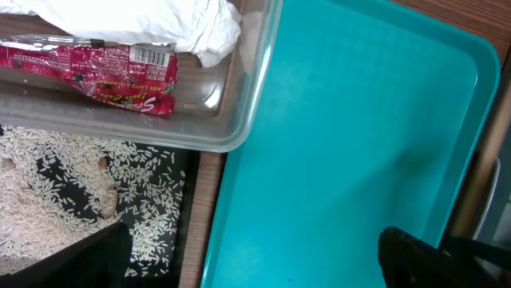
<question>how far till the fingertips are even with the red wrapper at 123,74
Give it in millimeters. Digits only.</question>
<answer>159</answer>
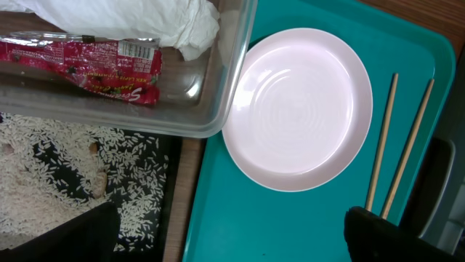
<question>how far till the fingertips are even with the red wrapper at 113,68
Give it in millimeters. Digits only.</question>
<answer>159</answer>
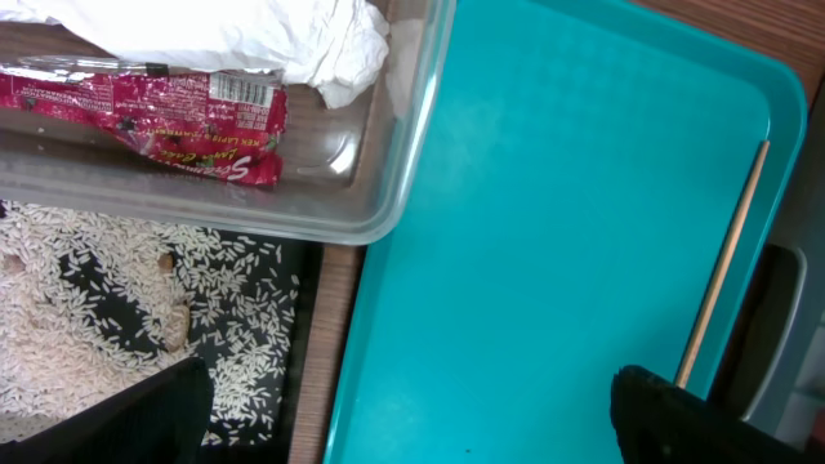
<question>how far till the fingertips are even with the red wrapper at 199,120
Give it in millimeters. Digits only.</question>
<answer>159</answer>
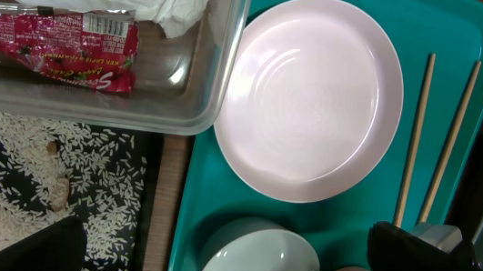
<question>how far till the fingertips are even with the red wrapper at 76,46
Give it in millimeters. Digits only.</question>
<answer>159</answer>
